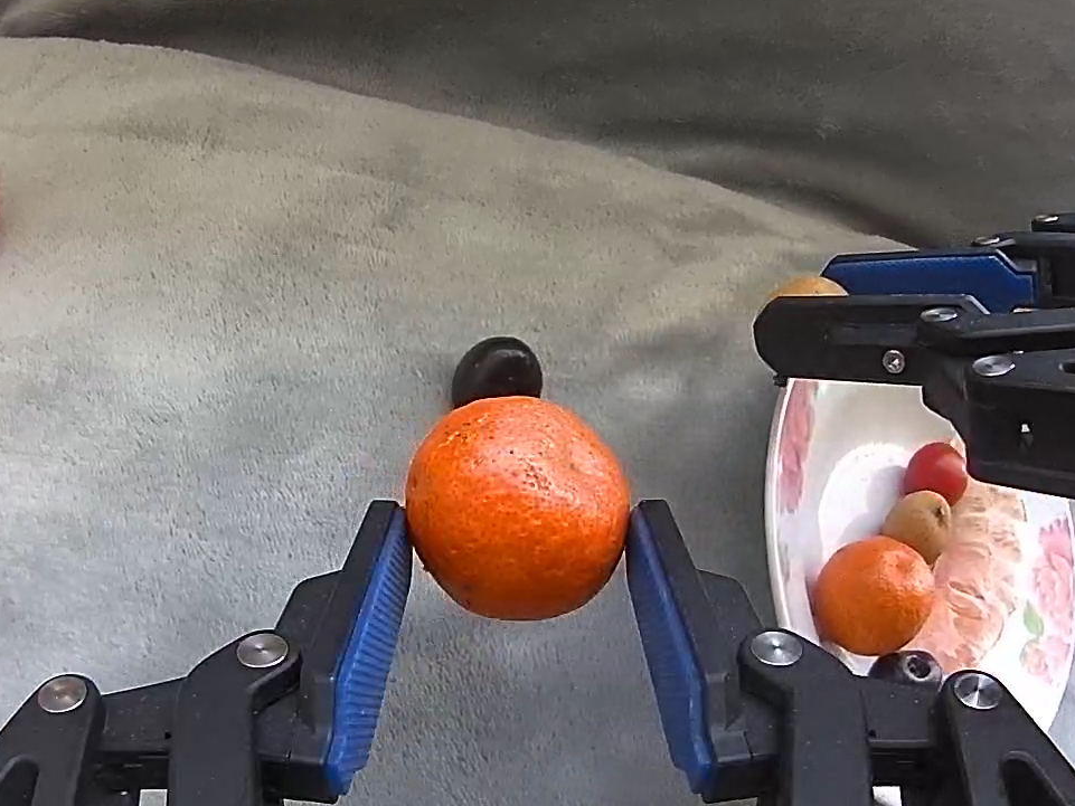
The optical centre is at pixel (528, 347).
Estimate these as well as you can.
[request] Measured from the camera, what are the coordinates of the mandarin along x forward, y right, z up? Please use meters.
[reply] 0.104, 0.000, -0.026
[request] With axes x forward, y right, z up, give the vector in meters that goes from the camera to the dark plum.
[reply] 0.172, -0.006, -0.007
